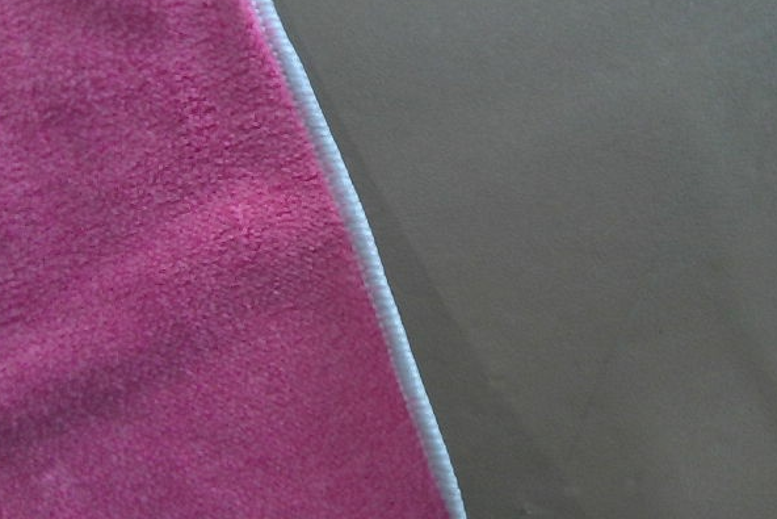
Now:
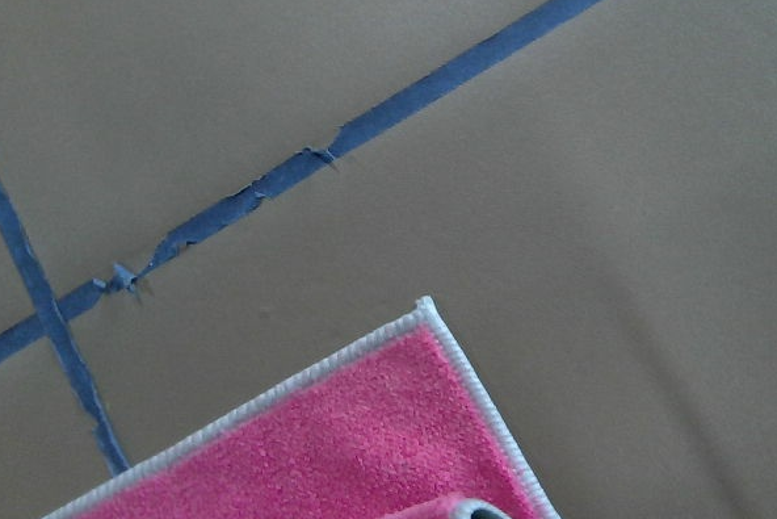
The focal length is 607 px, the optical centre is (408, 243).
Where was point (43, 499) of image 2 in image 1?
out of view
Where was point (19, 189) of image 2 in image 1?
out of view
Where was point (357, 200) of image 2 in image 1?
out of view
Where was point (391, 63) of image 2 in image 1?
out of view
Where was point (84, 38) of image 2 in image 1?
out of view
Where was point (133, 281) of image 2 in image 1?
out of view
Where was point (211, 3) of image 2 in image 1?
out of view
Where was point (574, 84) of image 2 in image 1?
out of view
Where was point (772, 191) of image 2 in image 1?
out of view
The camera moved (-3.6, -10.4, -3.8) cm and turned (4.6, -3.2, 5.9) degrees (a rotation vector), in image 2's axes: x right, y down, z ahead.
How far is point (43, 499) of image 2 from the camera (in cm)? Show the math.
Match in image 1: out of view, so can't triangulate
Depth ≈ 24.3 cm
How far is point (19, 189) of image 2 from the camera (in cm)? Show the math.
Match in image 1: out of view, so can't triangulate
Depth ≈ 25.3 cm
